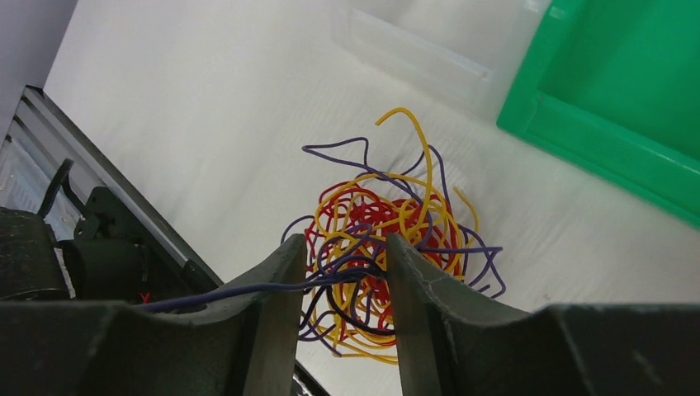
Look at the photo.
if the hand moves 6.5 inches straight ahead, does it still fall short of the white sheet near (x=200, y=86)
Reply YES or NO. YES
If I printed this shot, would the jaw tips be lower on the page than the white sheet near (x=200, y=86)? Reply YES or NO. YES
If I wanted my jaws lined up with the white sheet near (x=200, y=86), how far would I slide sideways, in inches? 5.3 inches left
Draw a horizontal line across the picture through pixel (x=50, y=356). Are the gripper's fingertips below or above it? above
